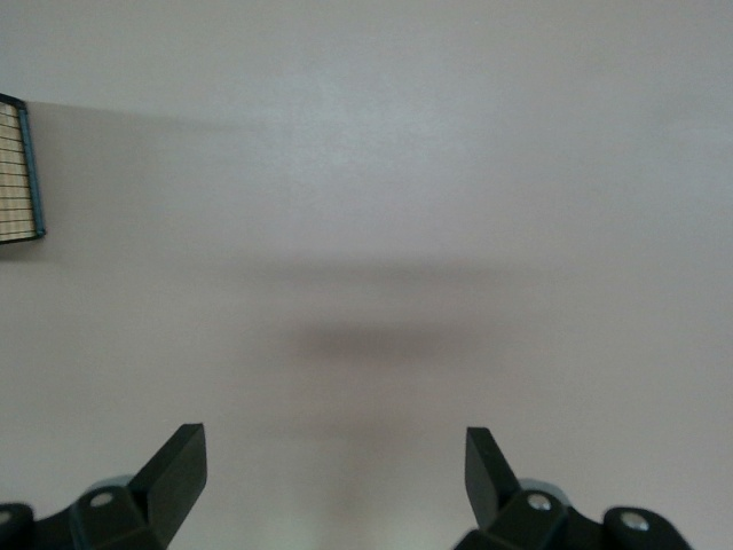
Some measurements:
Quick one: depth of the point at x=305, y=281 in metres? 0.545 metres
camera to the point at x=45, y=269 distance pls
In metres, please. 0.538 metres
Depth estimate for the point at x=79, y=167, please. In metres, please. 0.517 metres
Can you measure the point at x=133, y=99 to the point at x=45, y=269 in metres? 0.236 metres
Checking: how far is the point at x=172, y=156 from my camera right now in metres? 0.516 metres
